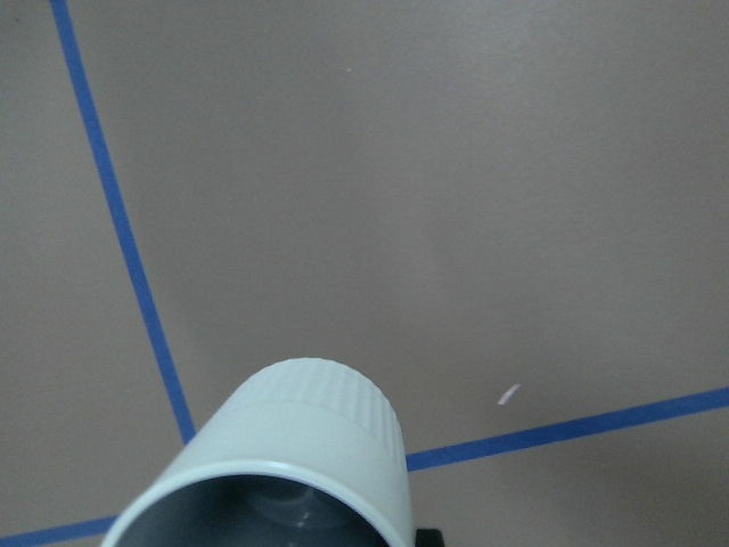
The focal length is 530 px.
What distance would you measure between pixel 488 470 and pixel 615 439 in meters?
0.07

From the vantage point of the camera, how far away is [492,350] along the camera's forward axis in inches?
11.39

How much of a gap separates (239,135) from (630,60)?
212mm

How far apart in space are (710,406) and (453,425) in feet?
0.44

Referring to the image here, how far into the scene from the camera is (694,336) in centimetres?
27.3

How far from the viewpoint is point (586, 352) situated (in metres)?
0.28

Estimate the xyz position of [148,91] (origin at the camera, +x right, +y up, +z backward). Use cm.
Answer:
(-12.7, 10.5, -30.8)

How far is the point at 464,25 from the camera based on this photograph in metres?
0.28

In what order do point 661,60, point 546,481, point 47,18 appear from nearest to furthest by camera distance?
1. point 661,60
2. point 546,481
3. point 47,18

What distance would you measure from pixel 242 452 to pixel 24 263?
0.29m

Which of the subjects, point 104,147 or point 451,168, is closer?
point 451,168

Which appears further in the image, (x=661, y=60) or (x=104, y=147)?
(x=104, y=147)

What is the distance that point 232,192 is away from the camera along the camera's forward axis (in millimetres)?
305

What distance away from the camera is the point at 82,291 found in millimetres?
323

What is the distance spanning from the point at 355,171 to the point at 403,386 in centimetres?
12.4

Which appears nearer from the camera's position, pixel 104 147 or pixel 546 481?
pixel 546 481

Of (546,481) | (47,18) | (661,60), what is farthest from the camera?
(47,18)

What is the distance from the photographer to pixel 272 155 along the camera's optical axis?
300 millimetres

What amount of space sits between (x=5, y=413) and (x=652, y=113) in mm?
421

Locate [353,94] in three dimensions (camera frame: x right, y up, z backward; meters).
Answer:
(-0.007, 0.098, -0.290)

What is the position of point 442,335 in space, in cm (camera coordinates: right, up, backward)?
(4.3, -3.5, -29.3)

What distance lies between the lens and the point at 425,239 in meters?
0.29

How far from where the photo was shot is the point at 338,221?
0.973ft
